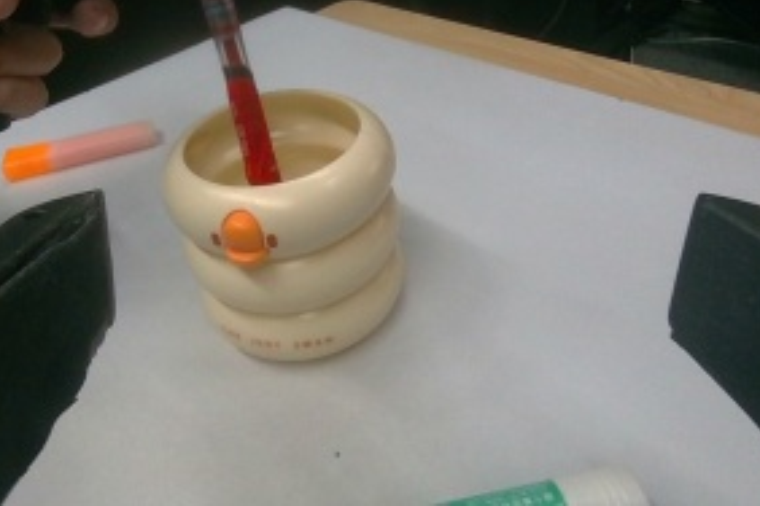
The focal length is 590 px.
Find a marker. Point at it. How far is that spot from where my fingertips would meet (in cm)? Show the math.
Where the fingertips would meet: pixel (377, 216), depth ~ 11.2 cm
Marker: pixel (36, 160), depth ~ 44.2 cm
Forward = object depth - fingertip depth = 44.2 - 11.2 = 33.0 cm
Right of the fingertips ~ -23.1 cm
Down from the fingertips ~ -2.3 cm
Total distance = sqrt(forward**2 + right**2 + down**2) = sqrt(33.0**2 + (-23.1)**2 + (-2.3)**2) = 40.3 cm
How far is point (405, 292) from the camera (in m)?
0.302
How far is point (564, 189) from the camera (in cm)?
35.1
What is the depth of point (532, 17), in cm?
151.7
